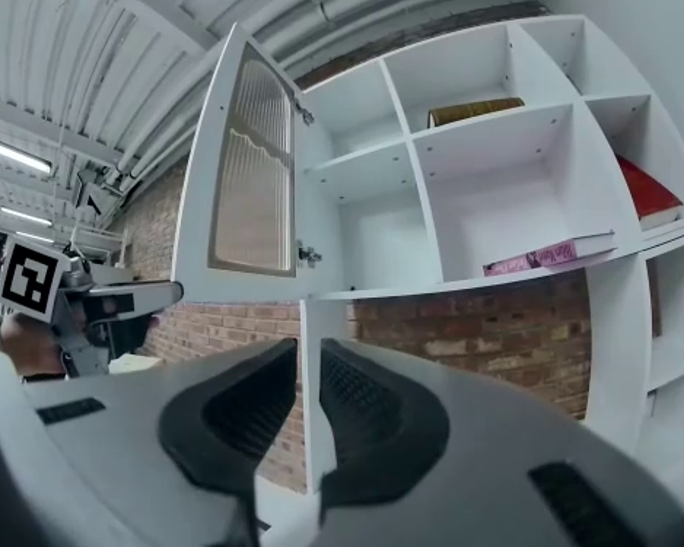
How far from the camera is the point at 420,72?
488mm

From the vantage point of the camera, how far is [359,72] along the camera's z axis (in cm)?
48.6

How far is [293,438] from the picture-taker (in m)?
0.802

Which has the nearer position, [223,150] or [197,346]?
[223,150]

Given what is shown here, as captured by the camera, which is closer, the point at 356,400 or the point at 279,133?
the point at 356,400

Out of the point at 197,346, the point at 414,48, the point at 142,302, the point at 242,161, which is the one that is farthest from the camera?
the point at 197,346

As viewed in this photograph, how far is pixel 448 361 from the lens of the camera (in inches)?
24.95

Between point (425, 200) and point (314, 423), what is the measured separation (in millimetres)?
540

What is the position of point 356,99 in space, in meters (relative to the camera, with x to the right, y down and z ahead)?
(0.064, -0.562, 0.590)

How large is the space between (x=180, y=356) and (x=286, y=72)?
1920 mm

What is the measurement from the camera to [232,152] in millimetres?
316

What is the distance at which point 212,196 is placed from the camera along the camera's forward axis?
0.282 metres

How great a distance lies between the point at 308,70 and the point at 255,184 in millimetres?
1168

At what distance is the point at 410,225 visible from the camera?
0.634 m

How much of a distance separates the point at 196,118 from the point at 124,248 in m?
1.851

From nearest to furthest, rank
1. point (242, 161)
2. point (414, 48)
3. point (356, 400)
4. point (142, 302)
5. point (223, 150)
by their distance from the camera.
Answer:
point (356, 400)
point (142, 302)
point (223, 150)
point (242, 161)
point (414, 48)

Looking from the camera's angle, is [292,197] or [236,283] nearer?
[236,283]

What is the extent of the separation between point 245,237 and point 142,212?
8.324 ft

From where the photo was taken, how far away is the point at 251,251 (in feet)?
1.157

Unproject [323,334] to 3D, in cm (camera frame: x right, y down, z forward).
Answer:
(-4.5, 15.2, 54.4)

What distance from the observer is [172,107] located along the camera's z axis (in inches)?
37.07

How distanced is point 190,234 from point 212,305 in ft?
3.231

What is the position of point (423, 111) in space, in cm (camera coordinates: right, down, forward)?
(30.0, -54.0, 62.1)
